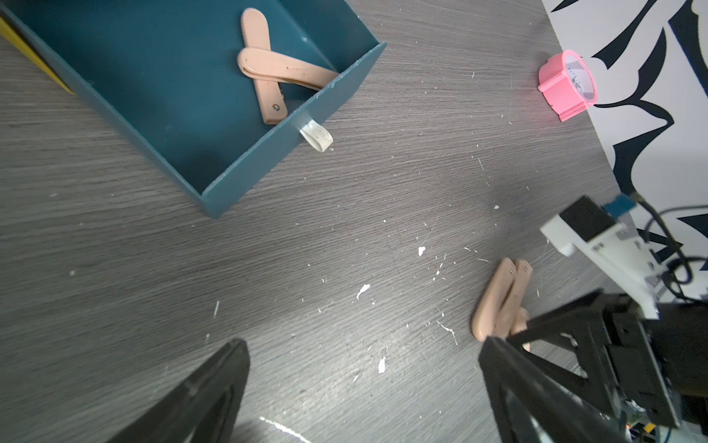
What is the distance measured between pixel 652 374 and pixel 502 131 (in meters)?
0.301

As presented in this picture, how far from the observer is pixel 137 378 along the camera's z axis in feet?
0.489

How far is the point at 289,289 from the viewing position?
0.196 m

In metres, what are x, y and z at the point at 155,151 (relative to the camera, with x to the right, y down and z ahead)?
(-0.105, -0.030, 0.127)

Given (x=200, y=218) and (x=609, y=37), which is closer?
(x=200, y=218)

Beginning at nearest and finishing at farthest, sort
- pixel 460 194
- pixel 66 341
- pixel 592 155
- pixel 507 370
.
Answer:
pixel 507 370 → pixel 66 341 → pixel 460 194 → pixel 592 155

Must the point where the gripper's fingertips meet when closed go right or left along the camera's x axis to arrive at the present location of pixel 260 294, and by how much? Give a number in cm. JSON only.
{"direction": "left", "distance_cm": 7.5}

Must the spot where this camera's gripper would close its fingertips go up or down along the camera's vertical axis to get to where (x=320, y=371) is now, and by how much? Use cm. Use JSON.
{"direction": "down", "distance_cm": 6.4}

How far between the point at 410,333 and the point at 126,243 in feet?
0.750

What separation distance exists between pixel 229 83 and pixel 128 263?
0.148m

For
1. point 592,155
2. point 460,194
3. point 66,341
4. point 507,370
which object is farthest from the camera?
point 592,155

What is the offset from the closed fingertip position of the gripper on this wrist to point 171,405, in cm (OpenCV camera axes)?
(-4.8, -0.5, -3.2)

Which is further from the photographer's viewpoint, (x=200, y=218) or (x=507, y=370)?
(x=200, y=218)

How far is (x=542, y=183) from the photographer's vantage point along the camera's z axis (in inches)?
15.04

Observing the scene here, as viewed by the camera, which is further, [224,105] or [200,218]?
[224,105]

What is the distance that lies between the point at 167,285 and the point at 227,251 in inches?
1.58

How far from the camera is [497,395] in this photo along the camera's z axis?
3.37 inches

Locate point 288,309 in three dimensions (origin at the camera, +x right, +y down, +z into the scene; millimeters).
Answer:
(-55, 70, 193)

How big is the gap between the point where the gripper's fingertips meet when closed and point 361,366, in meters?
0.131

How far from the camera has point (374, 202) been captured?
24.7cm

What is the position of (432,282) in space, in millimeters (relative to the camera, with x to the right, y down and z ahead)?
(75, 66, 255)

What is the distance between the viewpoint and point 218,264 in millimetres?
180

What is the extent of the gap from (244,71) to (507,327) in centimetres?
34.7

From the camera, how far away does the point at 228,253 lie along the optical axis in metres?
0.184

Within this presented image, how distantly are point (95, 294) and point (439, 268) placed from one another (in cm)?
27.0

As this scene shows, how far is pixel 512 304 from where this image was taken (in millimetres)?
281

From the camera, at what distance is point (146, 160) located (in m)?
0.176
